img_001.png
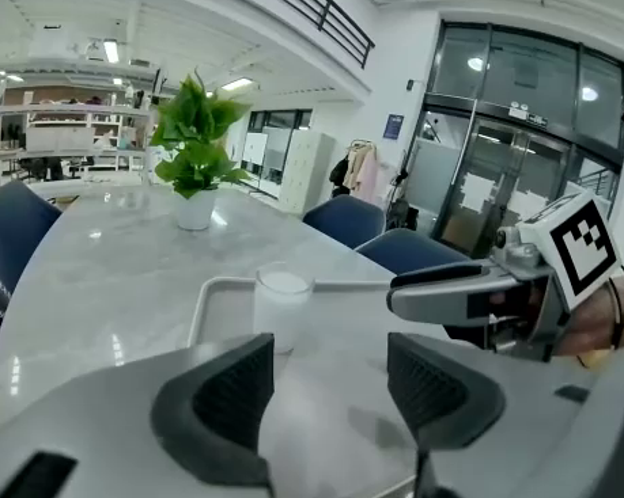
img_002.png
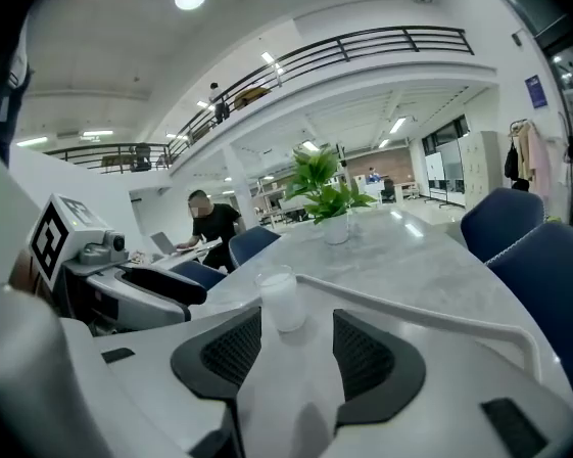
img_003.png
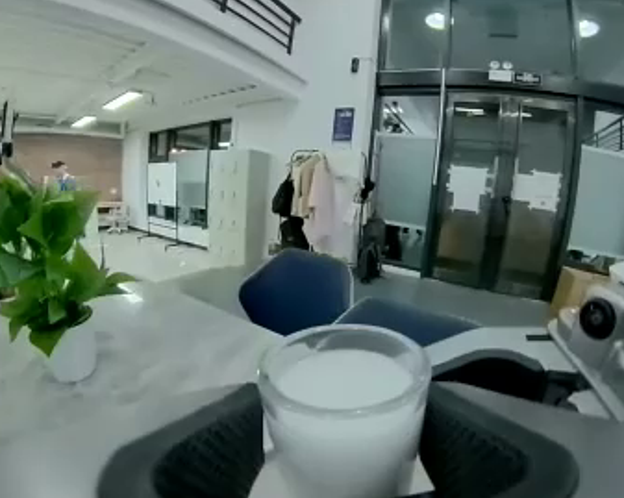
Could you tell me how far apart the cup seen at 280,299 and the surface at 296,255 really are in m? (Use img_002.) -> Roughly 0.33 m.
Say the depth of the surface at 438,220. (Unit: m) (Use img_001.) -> Roughly 3.07 m.
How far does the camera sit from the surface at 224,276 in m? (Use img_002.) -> About 0.56 m from the camera.
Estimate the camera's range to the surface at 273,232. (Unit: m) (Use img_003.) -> Depth: 4.34 m.
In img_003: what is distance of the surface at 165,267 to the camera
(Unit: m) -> Maybe 4.17 m.
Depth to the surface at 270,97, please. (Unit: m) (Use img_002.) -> Roughly 2.13 m.
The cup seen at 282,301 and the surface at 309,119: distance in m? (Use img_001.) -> I'd say 5.52 m.
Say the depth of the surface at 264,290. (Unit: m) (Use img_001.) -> Somewhere near 0.18 m.
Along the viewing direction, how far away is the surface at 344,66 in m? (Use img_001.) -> 2.56 m.
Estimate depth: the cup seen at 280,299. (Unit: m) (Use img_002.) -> I'd say 0.18 m.
